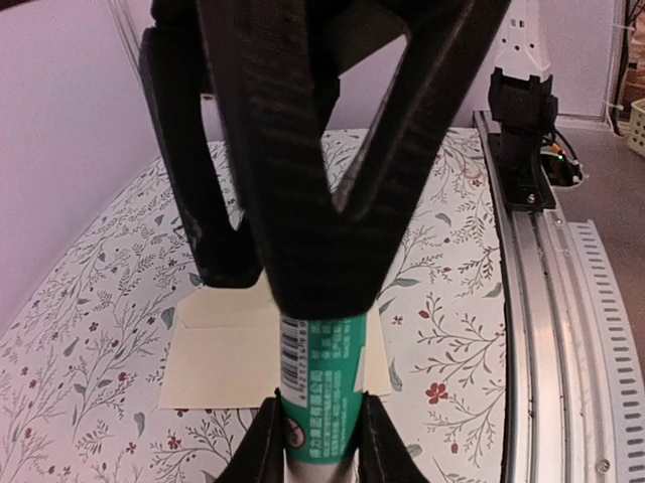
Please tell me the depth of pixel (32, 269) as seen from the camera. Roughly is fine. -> approximately 19 in
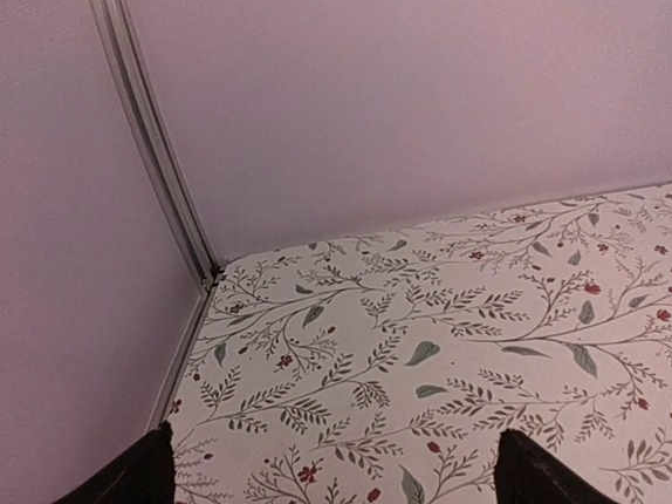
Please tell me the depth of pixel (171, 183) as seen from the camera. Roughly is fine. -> approximately 18 in
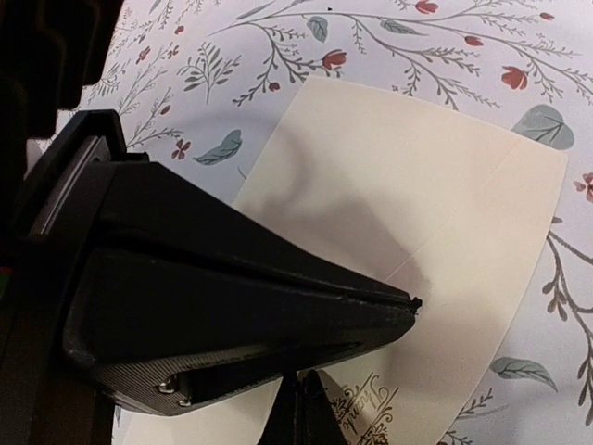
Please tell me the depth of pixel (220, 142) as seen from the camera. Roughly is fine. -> approximately 6 in
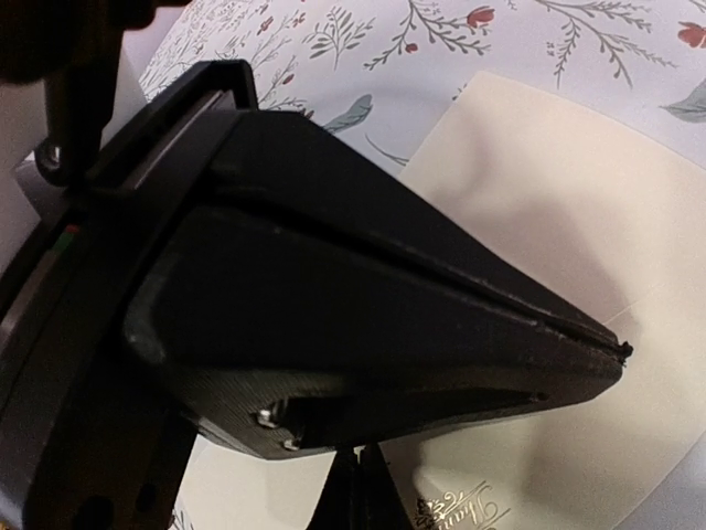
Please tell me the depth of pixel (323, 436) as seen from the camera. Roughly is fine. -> approximately 3 in
